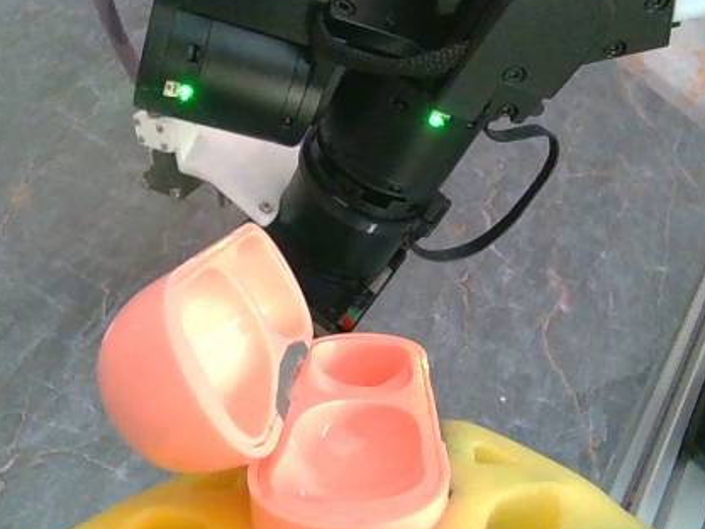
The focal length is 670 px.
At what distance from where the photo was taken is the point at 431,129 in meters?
0.228

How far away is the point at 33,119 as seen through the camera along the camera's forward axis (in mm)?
396

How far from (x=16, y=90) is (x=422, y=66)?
0.314m

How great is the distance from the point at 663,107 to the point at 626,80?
4.6 centimetres

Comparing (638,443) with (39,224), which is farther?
(638,443)

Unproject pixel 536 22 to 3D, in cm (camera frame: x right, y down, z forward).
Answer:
(4.8, -6.3, 17.0)

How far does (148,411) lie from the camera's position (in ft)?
0.206

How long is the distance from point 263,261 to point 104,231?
0.297 m

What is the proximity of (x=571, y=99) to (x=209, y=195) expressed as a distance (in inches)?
14.78

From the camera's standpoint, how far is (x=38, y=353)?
33.0cm

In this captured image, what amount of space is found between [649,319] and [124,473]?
0.381 metres

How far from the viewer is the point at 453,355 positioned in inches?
16.55

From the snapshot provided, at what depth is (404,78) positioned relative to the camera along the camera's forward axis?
0.216 m

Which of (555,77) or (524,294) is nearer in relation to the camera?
(555,77)

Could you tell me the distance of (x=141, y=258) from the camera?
1.235 ft

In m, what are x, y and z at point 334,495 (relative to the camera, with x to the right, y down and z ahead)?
(-0.002, 0.024, 0.069)

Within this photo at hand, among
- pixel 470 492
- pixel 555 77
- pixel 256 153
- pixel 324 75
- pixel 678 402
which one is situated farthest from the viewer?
pixel 678 402

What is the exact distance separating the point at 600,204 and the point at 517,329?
16.8cm

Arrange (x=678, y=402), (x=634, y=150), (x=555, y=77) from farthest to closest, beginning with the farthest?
(x=634, y=150), (x=678, y=402), (x=555, y=77)

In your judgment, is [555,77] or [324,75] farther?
[324,75]

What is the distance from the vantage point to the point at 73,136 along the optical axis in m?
0.400

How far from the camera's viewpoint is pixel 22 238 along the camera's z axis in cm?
35.6

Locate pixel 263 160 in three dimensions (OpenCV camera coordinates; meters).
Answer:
(-0.041, -0.049, 0.307)
